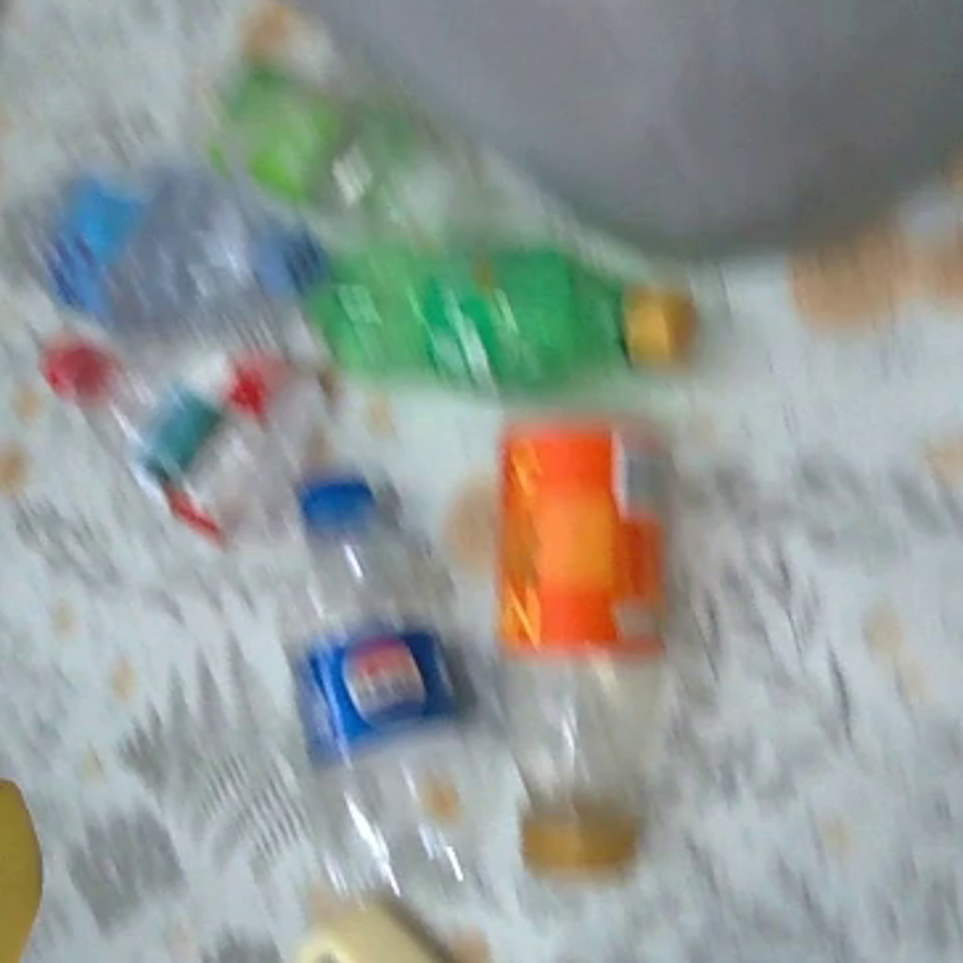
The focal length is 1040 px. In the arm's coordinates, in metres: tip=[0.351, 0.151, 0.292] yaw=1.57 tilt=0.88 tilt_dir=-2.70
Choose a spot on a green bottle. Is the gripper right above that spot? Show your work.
Green bottle: at (514, 321)
Spot straight below the gripper: (950, 787)
Gap right in the image ≈ -0.120 m
Gap up in the image ≈ 0.165 m
Image right, in the arm's axes = (cos(yaw), sin(yaw)) = (cos(1.57), sin(1.57)) = (0.001, 1.000)
Image up, in the arm's axes = (-sin(yaw), cos(yaw)) = (-1.000, 0.001)
Move = gap right × image right + gap up × image up = -0.120 × (0.001, 1.000) + 0.165 × (-1.000, 0.001) = (-0.165, -0.120) m
New position = tip + move = (0.351, 0.151) + (-0.165, -0.120) = (0.186, 0.031) m
Distance to move = √((-0.165)² + (-0.120)²) = 0.204 m
Lined up (within 0.02 m)? 0.204 ≥ 0.02, so no
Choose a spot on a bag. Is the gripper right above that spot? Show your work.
Bag: at (731, 11)
Spot straight below the gripper: (950, 787)
Gap right in the image ≈ -0.003 m
Gap up in the image ≈ 0.173 m
Image right, in the arm's axes = (cos(yaw), sin(yaw)) = (cos(1.57), sin(1.57)) = (0.001, 1.000)
Image up, in the arm's axes = (-sin(yaw), cos(yaw)) = (-1.000, 0.001)
Move = gap right × image right + gap up × image up = -0.003 × (0.001, 1.000) + 0.173 × (-1.000, 0.001) = (-0.173, -0.003) m
New position = tip + move = (0.351, 0.151) + (-0.173, -0.003) = (0.178, 0.148) m
Distance to move = √((-0.173)² + (-0.003)²) = 0.173 m
Lined up (within 0.02 m)? 0.173 ≥ 0.02, so no
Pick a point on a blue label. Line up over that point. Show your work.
Blue label: at (366, 686)
Spot straight below the gripper: (950, 787)
Gap right in the image ≈ -0.184 m
Gap up in the image ≈ 0.039 m
Image right, in the arm's axes = (cos(yaw), sin(yaw)) = (cos(1.57), sin(1.57)) = (0.001, 1.000)
Image up, in the arm's axes = (-sin(yaw), cos(yaw)) = (-1.000, 0.001)
Move = gap right × image right + gap up × image up = -0.184 × (0.001, 1.000) + 0.039 × (-1.000, 0.001) = (-0.039, -0.184) m
New position = tip + move = (0.351, 0.151) + (-0.039, -0.184) = (0.312, -0.033) m
Distance to move = √((-0.039)² + (-0.184)²) = 0.188 m
Already lined up (within 0.02 m)? 0.188 ≥ 0.02, so no
